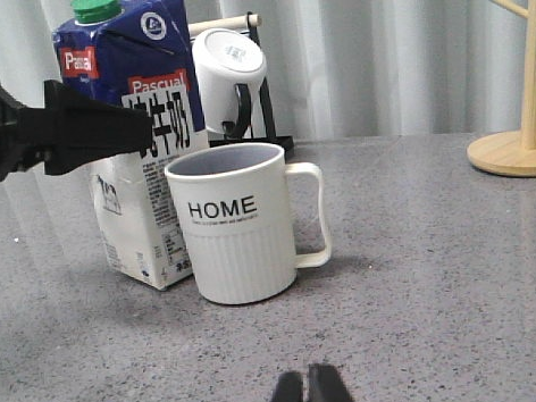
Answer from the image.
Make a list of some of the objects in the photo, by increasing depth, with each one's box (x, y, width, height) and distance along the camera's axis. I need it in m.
1. white mug: [165, 142, 167, 162]; 0.353 m
2. white mug: [192, 28, 75, 109]; 0.614 m
3. wooden mug stand: [189, 12, 105, 146]; 0.669 m

